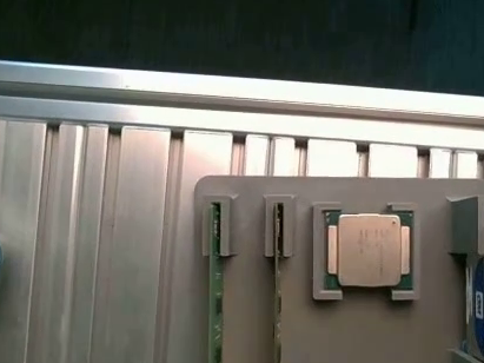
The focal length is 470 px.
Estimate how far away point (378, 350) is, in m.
0.288
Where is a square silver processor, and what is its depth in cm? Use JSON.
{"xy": [368, 252], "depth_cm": 27.6}
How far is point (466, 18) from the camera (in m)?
1.192
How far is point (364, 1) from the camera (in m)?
1.180
